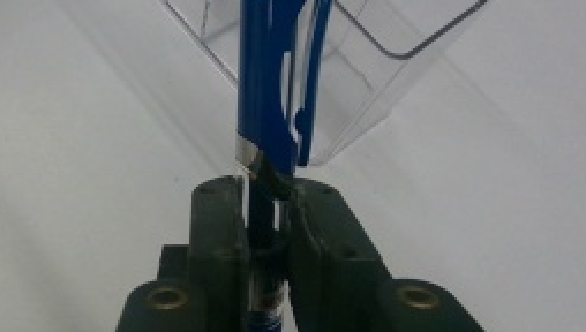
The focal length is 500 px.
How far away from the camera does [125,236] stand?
0.661ft

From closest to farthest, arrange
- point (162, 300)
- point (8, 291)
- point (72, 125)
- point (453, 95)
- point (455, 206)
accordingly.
point (162, 300) → point (8, 291) → point (72, 125) → point (455, 206) → point (453, 95)

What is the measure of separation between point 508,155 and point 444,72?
2.09 inches

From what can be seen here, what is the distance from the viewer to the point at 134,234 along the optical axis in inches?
7.99

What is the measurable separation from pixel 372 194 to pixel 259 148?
6.60 inches

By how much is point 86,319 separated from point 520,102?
239 millimetres

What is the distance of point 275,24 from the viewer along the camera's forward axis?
71 mm

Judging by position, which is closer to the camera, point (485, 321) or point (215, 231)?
point (215, 231)

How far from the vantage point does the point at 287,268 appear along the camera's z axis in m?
0.086

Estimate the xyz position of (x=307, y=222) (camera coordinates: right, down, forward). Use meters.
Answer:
(0.002, 0.009, 0.079)

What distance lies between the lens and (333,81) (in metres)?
0.185

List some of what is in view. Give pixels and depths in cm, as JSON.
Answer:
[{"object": "blue plastic pen", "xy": [278, 65], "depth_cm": 7.3}]

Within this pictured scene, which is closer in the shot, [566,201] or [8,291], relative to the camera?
[8,291]

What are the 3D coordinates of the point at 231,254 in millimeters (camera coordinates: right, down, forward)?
(-9, 12, 70)

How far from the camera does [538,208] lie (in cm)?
26.0

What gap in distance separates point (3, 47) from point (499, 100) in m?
0.249

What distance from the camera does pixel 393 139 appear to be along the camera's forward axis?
25.4 cm

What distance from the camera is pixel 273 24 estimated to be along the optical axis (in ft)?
0.231
